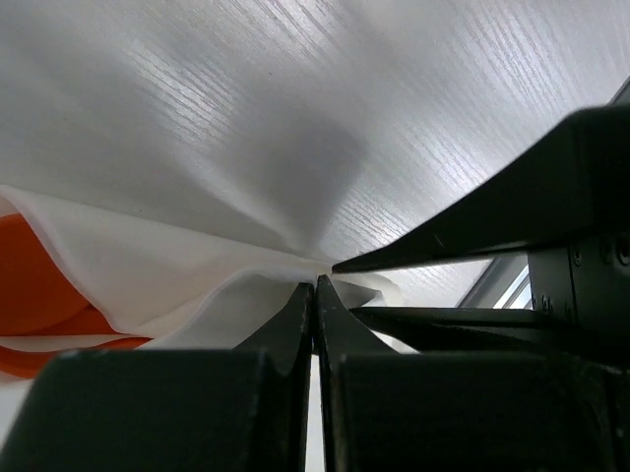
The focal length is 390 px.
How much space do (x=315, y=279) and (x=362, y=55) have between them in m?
0.093

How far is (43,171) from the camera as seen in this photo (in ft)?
0.363

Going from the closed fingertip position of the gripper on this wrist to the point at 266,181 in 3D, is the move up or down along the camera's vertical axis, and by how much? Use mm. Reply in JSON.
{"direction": "up", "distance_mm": 38}

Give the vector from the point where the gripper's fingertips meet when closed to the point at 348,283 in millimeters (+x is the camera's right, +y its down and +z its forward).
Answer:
(19, 7, 43)

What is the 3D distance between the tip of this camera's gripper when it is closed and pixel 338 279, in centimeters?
4.1

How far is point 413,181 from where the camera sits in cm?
18.6

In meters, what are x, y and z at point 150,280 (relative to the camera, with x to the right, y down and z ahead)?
(-0.059, 0.017, 0.135)

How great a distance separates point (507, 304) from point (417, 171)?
0.158m

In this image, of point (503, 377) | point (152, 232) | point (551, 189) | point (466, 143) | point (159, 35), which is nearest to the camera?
point (503, 377)

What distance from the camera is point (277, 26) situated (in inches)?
4.91

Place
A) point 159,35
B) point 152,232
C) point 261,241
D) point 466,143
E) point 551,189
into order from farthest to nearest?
point 466,143, point 261,241, point 152,232, point 159,35, point 551,189

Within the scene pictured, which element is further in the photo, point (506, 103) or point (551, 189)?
point (506, 103)

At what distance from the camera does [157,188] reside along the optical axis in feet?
0.419

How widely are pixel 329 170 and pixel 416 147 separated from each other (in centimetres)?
4.8

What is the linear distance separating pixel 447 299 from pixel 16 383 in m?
0.224

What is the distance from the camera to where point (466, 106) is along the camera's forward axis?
0.595ft

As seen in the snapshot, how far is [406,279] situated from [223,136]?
136mm

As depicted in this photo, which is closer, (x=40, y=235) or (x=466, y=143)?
(x=40, y=235)

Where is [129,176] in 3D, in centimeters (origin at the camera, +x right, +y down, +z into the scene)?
(-6.0, -1.8, 12.2)

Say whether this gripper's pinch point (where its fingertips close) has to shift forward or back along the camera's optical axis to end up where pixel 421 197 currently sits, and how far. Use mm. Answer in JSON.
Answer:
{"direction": "forward", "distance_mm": 44}

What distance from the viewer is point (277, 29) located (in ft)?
0.411

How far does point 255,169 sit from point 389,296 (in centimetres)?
11.5

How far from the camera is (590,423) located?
0.029 meters

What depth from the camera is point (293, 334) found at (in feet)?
0.291

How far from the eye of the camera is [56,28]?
0.099m

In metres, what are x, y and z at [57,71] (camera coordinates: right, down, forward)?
(-0.070, -0.044, 0.103)

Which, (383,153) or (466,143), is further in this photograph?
(466,143)
